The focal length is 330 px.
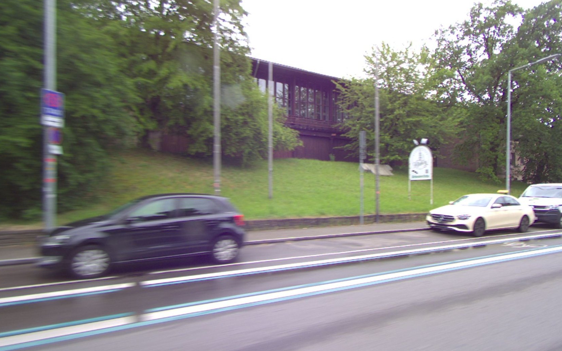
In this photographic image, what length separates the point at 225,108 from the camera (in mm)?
19019

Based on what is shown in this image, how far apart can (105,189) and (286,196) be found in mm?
7644

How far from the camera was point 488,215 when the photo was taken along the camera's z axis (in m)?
11.8

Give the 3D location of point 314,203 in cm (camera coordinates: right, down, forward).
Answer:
(150, 118, 1460)

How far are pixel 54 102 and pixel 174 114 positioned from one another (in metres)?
13.5

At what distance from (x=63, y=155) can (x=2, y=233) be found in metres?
2.29

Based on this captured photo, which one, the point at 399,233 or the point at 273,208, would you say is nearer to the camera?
the point at 399,233

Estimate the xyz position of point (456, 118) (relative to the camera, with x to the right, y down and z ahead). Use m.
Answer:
(15.14, -4.74, 28.38)

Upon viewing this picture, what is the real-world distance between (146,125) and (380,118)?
18.9 meters

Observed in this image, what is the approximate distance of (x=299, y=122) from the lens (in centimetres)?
3535

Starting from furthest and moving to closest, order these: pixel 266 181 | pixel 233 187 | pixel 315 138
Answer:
pixel 315 138, pixel 266 181, pixel 233 187

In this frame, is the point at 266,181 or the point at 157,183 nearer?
the point at 157,183

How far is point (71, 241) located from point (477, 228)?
12.0 meters

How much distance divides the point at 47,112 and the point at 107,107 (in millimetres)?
2597

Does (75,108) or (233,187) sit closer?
(75,108)

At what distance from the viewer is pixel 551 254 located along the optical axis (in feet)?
24.9

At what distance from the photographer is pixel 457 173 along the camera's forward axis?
33.5 metres

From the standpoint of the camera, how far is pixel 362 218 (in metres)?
13.8

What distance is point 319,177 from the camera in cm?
2230

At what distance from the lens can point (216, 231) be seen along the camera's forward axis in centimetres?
710

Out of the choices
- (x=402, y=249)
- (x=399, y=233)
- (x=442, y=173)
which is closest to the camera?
(x=402, y=249)

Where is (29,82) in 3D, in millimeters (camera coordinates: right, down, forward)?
(-6540, -2317, 8916)

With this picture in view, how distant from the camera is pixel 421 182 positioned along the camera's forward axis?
86.0 ft
